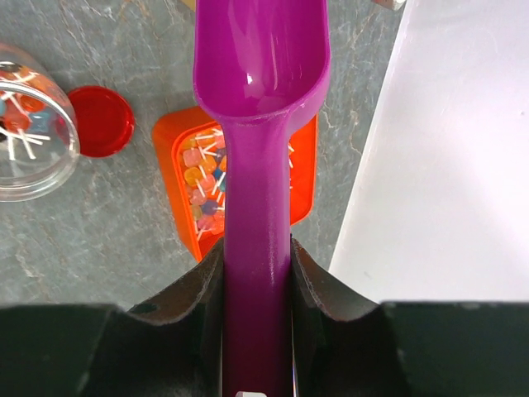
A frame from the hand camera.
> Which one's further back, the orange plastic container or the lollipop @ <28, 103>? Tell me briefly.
The orange plastic container, I'd say.
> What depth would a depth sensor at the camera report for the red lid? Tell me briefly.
About 0.300 m from the camera.
